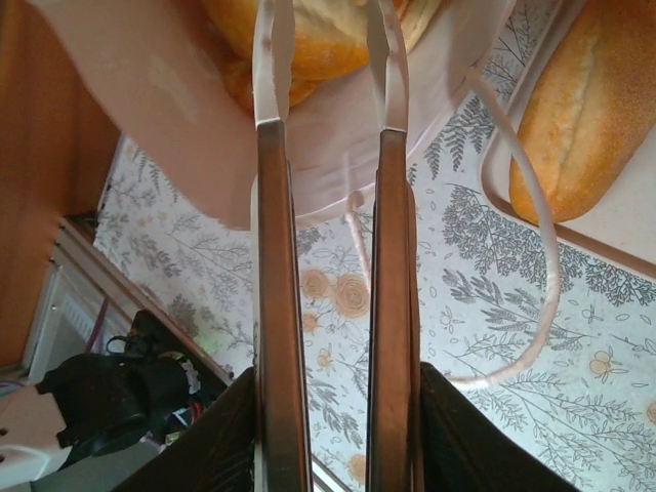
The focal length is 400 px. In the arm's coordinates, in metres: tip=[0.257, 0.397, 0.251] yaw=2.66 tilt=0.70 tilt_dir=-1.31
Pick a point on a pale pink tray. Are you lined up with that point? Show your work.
Pale pink tray: pixel (636, 226)
Going straight down, the gripper lands at: (337, 383)
Offset right in the image ~ 0.089 m
Offset up in the image ~ 0.048 m
Image right, in the arm's axes = (cos(yaw), sin(yaw)) = (cos(2.66), sin(2.66)) = (-0.886, 0.463)
Image up, in the arm's axes = (-sin(yaw), cos(yaw)) = (-0.463, -0.886)
Move = offset right * image right + offset up * image up = 0.089 * (-0.886, 0.463) + 0.048 * (-0.463, -0.886) = (-0.101, -0.001) m
Goal = tip + move = (0.257, 0.397) + (-0.101, -0.001) = (0.156, 0.396) m
Length of the move = sqrt((-0.101)**2 + (-0.001)**2) = 0.101 m
Lined up (within 0.02 m)? 0.101 >= 0.02, so no
